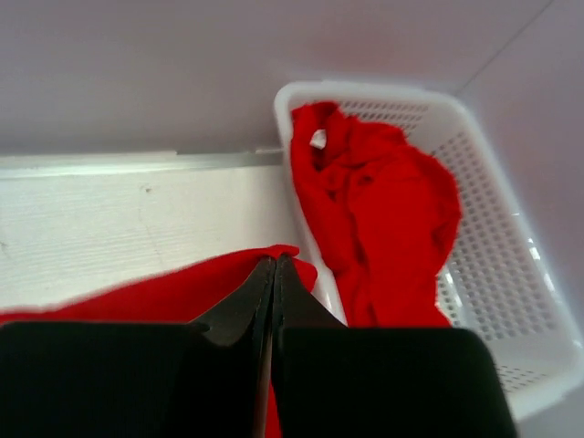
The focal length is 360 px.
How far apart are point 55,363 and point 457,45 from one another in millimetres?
458

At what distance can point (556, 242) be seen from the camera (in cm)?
38.1

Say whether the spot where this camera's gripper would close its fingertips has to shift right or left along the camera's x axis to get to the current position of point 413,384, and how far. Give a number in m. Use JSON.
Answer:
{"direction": "right", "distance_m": 0.017}

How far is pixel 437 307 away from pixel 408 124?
232mm

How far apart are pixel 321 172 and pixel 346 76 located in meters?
0.11

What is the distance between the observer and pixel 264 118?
0.41 m

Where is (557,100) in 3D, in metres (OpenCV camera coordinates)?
(0.275, -0.128, 0.365)

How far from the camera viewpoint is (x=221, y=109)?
0.38m

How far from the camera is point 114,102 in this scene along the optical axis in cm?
33.5

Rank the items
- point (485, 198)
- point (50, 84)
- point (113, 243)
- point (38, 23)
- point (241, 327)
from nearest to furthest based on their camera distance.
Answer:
point (241, 327) → point (38, 23) → point (50, 84) → point (113, 243) → point (485, 198)

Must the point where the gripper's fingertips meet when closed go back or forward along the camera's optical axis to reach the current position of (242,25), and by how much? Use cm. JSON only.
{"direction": "forward", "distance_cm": 14.8}

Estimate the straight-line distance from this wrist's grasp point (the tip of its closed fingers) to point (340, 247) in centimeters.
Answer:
14.2

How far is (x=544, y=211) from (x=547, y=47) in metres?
0.17

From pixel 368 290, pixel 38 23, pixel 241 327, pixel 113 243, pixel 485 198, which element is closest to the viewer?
pixel 241 327

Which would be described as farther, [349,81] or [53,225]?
[349,81]

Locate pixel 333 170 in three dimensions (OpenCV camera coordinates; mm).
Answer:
(48, -63, 414)

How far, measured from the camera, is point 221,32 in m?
0.30

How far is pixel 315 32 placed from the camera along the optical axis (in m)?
0.32

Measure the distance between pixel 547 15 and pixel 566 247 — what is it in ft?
0.79

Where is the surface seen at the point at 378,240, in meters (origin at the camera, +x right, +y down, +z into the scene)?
(0.097, 0.018, 0.406)

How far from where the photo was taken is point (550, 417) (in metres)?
0.41

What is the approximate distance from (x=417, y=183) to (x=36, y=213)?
42.5cm

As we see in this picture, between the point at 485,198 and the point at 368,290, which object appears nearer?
the point at 368,290

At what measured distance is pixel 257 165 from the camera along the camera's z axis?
0.44 m

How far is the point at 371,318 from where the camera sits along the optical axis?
1.228 feet

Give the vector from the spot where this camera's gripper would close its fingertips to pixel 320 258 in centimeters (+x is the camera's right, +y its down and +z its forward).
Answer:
(2.9, 1.1, 14.2)

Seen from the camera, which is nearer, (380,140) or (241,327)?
(241,327)
